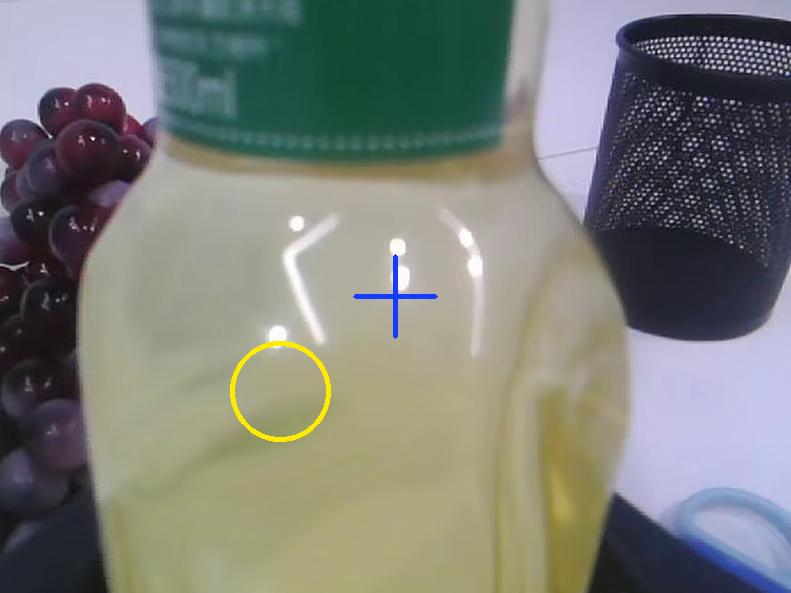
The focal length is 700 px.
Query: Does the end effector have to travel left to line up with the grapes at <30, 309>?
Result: Yes.
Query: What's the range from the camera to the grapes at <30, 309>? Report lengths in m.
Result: 0.202
